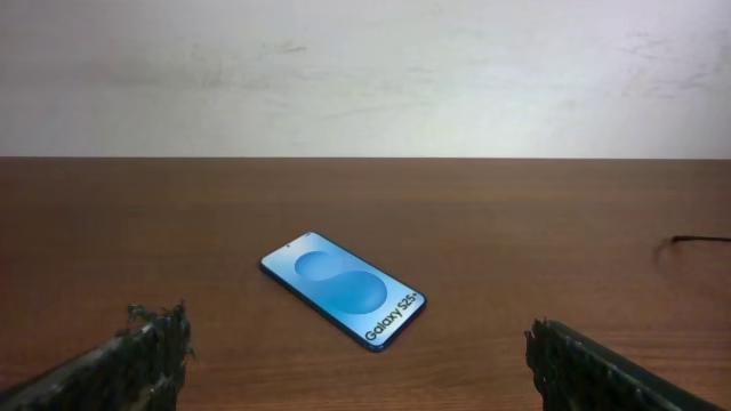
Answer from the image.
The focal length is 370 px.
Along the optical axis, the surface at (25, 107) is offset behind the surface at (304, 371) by 268 mm.
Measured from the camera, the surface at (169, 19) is 503 mm away.
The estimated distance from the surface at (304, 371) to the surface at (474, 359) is 133 mm.
